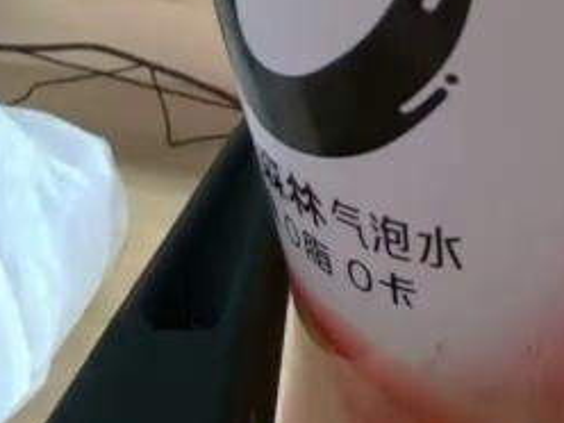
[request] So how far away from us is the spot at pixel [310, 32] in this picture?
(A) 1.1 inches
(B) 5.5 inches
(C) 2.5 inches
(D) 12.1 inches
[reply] (C) 2.5 inches
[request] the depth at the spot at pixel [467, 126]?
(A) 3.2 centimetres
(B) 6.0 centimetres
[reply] (B) 6.0 centimetres
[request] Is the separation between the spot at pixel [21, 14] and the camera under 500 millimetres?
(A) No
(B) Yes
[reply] (A) No
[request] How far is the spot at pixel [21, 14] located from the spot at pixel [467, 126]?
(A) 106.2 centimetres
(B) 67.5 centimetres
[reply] (B) 67.5 centimetres
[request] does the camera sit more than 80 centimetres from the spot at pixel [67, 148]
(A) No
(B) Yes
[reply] (A) No
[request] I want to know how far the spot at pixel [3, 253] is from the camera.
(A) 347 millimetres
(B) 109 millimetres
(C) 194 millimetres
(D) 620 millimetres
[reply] (A) 347 millimetres
